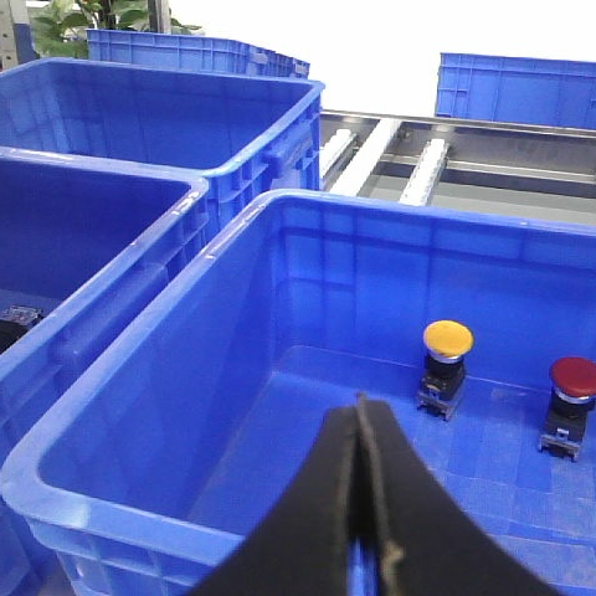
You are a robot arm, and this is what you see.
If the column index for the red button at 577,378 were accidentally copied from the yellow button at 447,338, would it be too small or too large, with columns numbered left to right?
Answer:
too small
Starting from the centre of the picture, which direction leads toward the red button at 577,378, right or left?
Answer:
right
